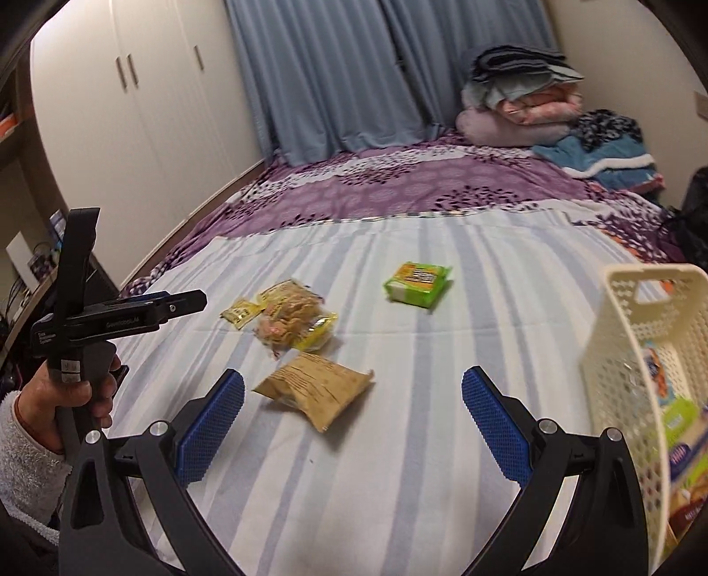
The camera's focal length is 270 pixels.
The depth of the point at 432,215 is 0.680 meters.
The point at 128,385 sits 0.334 meters from the camera.
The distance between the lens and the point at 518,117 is 0.857 meters.
